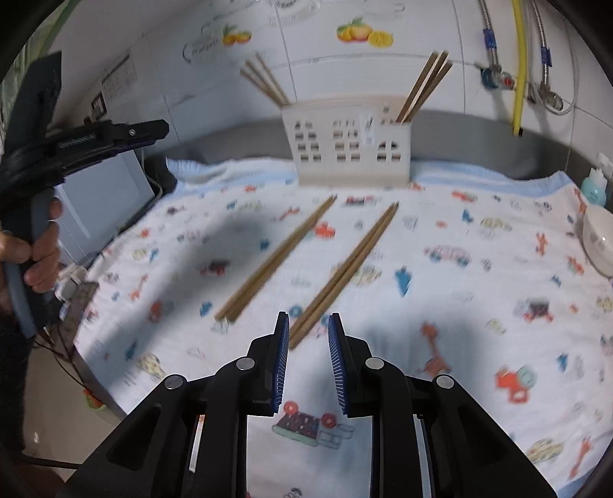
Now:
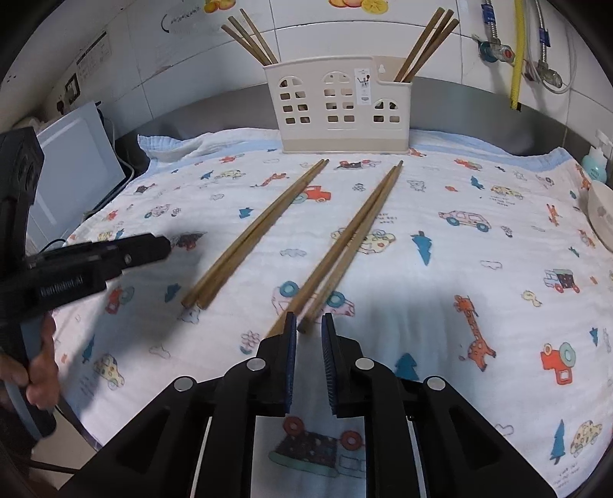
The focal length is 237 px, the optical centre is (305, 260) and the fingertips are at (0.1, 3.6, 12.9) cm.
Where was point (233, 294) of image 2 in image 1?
[254, 313]
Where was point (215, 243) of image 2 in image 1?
[240, 270]
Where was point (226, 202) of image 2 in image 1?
[248, 234]
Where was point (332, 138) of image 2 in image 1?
[341, 173]
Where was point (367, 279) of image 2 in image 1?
[353, 307]
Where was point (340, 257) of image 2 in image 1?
[335, 288]
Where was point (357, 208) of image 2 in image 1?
[354, 246]
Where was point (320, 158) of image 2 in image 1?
[329, 194]
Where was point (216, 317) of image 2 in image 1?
[241, 330]
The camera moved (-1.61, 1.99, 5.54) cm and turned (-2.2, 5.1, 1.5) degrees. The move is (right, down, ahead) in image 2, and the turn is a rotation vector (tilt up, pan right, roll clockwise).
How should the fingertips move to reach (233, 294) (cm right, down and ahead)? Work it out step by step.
Match in image 1: (254, 313)
Lens distortion: too large to triangulate
Depth by eye ≈ 16.6 cm
Right of the camera ≈ -5.3 cm
Down from the camera ≈ 2.5 cm
From the fingertips = (right, down, depth) - fingertips = (-5.3, 2.5, 16.6) - (0.1, 3.6, 12.9) = (-5.4, -1.1, 3.7) cm
Between the fingers? no
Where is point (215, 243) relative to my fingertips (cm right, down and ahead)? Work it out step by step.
Match in image 1: (240, 270)
Lens distortion: too large to triangulate
Depth by eye ≈ 20.8 cm
Right of the camera ≈ -8.4 cm
Down from the camera ≈ -1.6 cm
From the fingertips = (right, down, depth) - fingertips = (-8.4, -1.6, 20.8) - (0.1, 3.6, 12.9) = (-8.5, -5.2, 7.9) cm
Between the fingers? no
